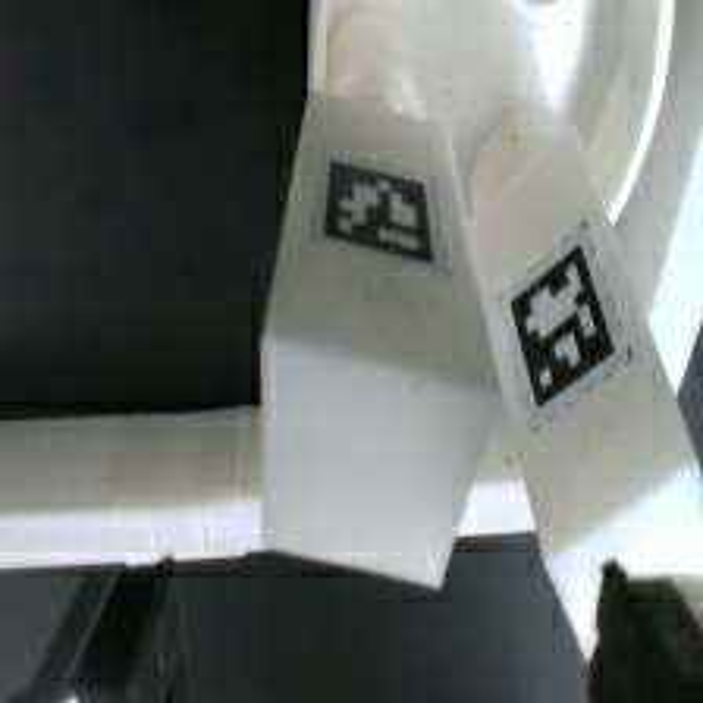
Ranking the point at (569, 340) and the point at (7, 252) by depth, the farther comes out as the point at (7, 252).
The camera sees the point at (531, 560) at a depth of 280 mm.
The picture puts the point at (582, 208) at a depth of 135 mm.
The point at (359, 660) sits 312 mm from the camera.
